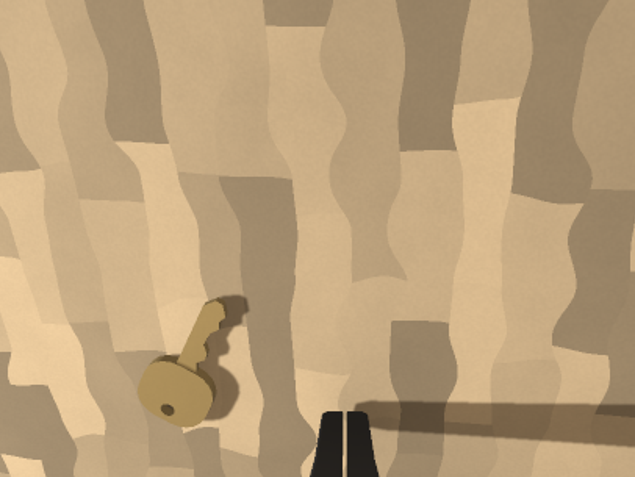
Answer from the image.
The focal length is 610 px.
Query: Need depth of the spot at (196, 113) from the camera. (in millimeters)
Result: 132 millimeters
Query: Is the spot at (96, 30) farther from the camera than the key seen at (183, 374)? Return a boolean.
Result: false
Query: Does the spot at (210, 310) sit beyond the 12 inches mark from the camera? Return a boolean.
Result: false
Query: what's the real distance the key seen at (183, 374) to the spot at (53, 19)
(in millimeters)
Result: 87 millimeters
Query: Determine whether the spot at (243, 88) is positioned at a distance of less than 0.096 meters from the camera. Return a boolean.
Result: false
